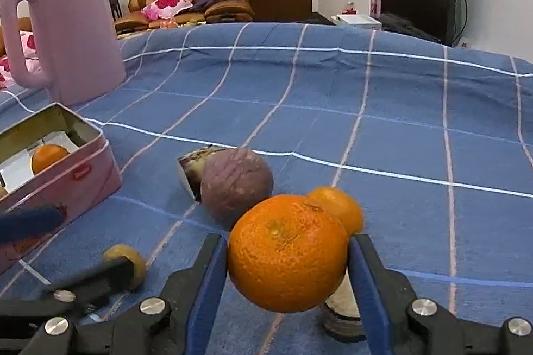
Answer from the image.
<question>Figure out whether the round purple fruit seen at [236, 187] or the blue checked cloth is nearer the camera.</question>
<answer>The round purple fruit</answer>
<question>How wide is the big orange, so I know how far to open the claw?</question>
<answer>43 mm</answer>
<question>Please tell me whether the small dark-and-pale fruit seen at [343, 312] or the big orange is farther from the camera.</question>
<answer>The small dark-and-pale fruit</answer>
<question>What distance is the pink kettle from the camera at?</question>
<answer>365 mm</answer>
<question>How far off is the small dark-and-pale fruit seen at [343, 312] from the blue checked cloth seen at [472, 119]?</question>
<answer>271 mm</answer>
